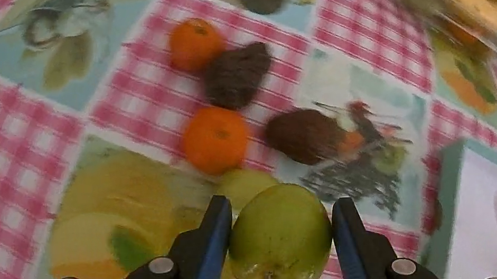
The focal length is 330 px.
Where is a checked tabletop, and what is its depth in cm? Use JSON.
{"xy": [9, 127], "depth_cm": 15.5}
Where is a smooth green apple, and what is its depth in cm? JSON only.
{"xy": [281, 241], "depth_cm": 9.6}
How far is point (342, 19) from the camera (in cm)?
27.6
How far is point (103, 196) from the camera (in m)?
0.17
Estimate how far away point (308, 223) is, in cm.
10.1
